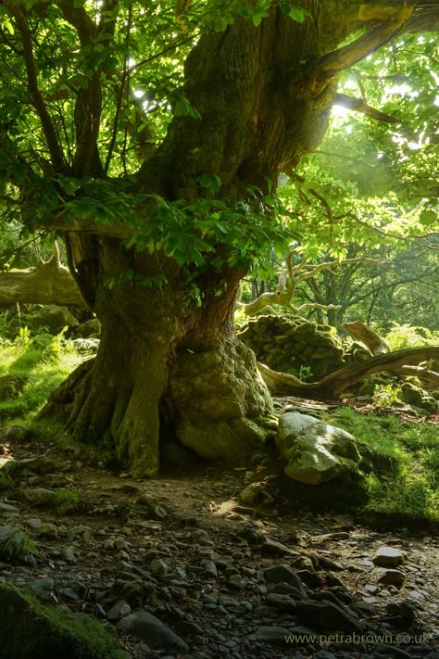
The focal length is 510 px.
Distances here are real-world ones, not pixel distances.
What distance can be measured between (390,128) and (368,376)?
15.8ft

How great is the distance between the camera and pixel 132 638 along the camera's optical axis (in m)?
2.54

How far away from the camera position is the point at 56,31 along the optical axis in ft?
16.5

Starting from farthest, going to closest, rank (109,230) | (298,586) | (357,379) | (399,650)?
(357,379) → (109,230) → (298,586) → (399,650)

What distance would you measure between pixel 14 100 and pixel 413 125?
4.95m

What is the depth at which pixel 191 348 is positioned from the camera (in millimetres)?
6746

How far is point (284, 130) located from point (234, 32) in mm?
1218

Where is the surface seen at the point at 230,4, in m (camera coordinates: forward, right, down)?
(3.84, 0.08, -2.43)

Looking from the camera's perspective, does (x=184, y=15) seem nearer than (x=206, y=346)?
Yes

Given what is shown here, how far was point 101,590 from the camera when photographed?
116 inches

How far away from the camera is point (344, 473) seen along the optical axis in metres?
5.62

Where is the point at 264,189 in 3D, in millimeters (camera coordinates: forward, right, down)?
(6355, 557, -1733)

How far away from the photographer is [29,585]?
9.09 ft

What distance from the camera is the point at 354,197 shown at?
10.1 meters

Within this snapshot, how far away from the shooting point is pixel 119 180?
4.12 m

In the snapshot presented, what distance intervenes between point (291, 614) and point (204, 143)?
485cm

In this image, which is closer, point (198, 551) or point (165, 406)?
point (198, 551)

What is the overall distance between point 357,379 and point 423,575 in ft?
20.2

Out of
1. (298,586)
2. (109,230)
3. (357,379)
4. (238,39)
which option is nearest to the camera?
(298,586)

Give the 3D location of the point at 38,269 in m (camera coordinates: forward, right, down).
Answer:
(11.87, -4.19, -1.39)

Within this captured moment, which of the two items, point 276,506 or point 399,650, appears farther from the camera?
point 276,506

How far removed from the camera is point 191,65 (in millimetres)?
6312

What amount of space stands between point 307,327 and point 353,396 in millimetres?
2592
